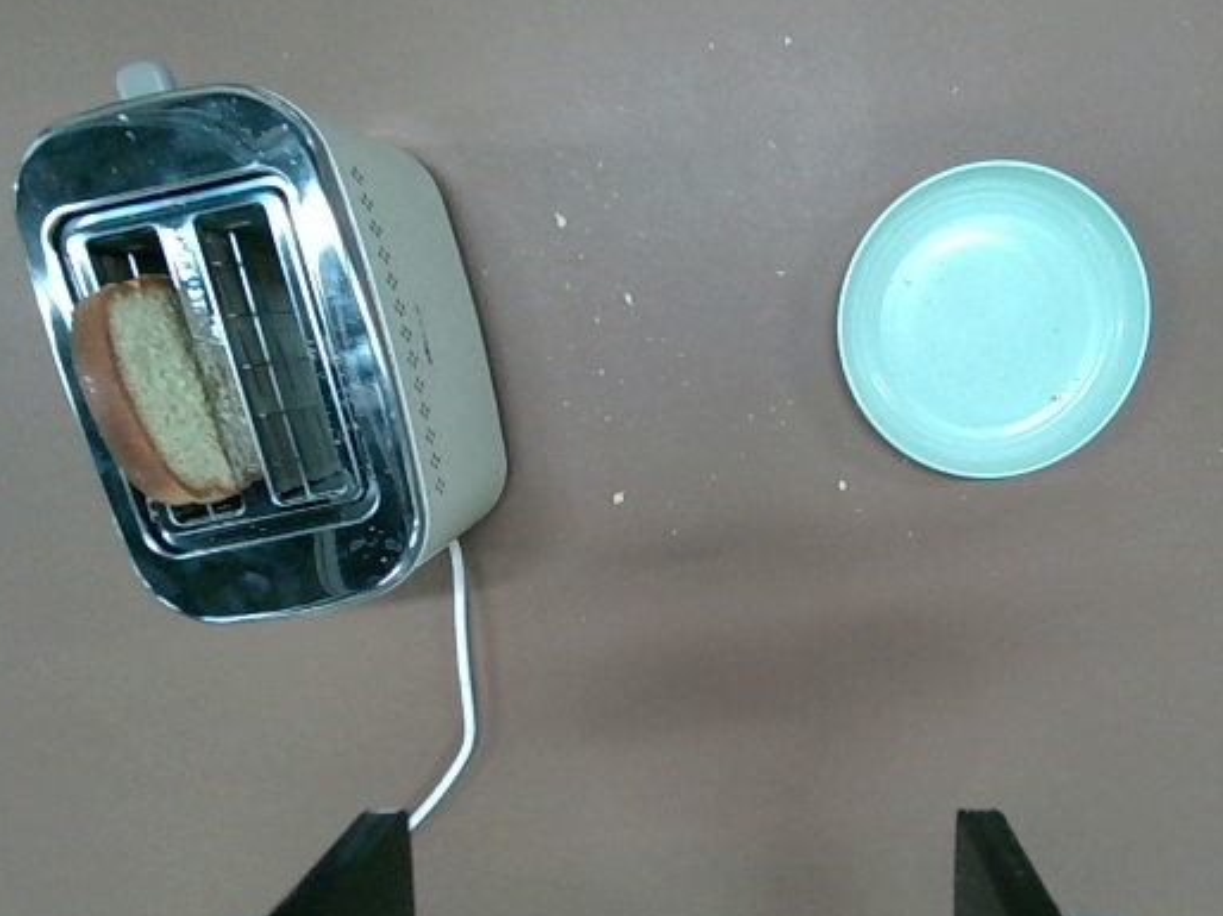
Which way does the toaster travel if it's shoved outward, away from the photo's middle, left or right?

left

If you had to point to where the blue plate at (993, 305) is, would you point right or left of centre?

right

